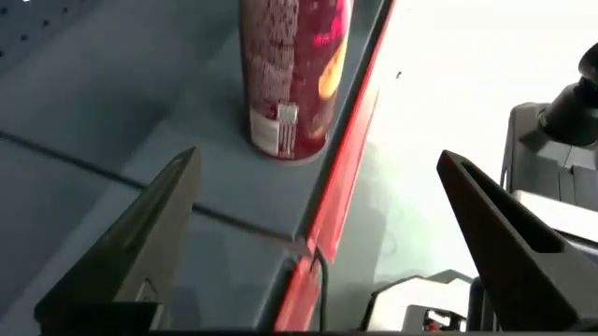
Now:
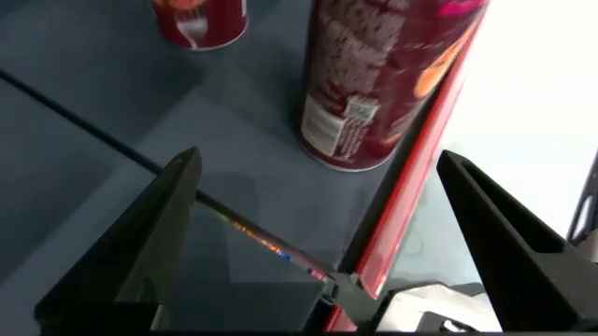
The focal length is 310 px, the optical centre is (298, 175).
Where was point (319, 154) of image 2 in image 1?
[268, 154]
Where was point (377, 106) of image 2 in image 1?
[297, 108]
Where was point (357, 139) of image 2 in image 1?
[291, 136]
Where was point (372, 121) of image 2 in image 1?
[297, 121]
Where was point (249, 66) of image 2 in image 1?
[204, 98]
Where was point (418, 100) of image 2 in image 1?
[325, 99]
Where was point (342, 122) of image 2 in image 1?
[277, 125]
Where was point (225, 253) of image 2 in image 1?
[206, 238]
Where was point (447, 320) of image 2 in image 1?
[430, 310]
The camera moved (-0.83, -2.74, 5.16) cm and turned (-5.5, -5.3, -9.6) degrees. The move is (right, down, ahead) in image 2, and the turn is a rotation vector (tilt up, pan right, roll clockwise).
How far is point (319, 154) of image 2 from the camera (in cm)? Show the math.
Match in image 1: (268, 154)
Lens distortion: small
Corrected for the turn = (268, 154) rotated by (5.5, 5.3, 9.6) degrees = (303, 122)
Shift in y = 122 - 154 = -32 px
Pixels from centre = 122 - 175 = -53 px
Depth = (focal length × move down - pixels from centre × move ahead) / shift = (310 × (-2.74) - (-53) × 5.16) / (-32) = (-849.4 - (-273.48)) / (-32) = -575.92 / (-32) = 18.0 cm
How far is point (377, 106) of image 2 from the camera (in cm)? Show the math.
Match in image 1: (297, 108)
Lens distortion: small
Corrected for the turn = (297, 108) rotated by (5.5, 5.3, 9.6) degrees = (340, 79)
Shift in x = 340 - 377 = -37 px
Pixels from centre = 340 - 298 = 42 px
Depth = (focal length × move right - pixels from centre × move ahead) / shift = (310 × (-0.83) - 42 × 5.16) / (-37) = (-257.3 - 216.72) / (-37) = -474.02 / (-37) = 12.8 cm
